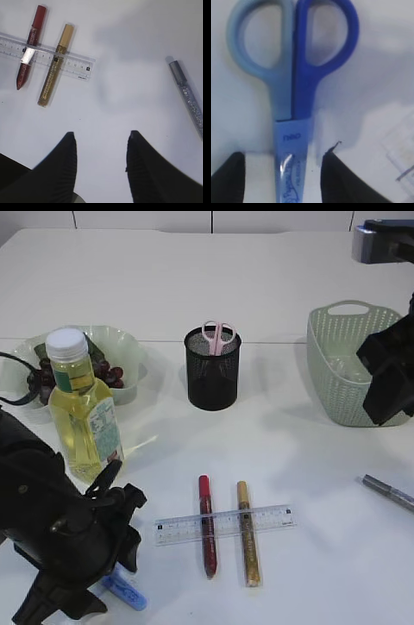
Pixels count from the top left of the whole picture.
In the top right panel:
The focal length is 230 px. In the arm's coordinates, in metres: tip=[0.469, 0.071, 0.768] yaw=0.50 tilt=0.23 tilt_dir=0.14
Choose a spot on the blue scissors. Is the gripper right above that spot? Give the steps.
Blue scissors: pixel (292, 95)
Going straight down, the gripper lands at: (282, 169)
Offset right in the picture: about 0.005 m
Offset up in the picture: about 0.040 m
Picture right, in the arm's axes = (cos(yaw), sin(yaw)) = (cos(0.50), sin(0.50)) = (0.878, 0.479)
Picture up, in the arm's axes = (-sin(yaw), cos(yaw)) = (-0.479, 0.878)
Move = offset right * picture right + offset up * picture up = 0.005 * (0.878, 0.479) + 0.040 * (-0.479, 0.878) = (-0.015, 0.038) m
Goal = tip + move = (0.469, 0.071) + (-0.015, 0.038) = (0.454, 0.109) m
Distance to move = sqrt((-0.015)^2 + 0.038^2) = 0.041 m
Lined up (within 0.02 m)? 0.041 >= 0.02, so no
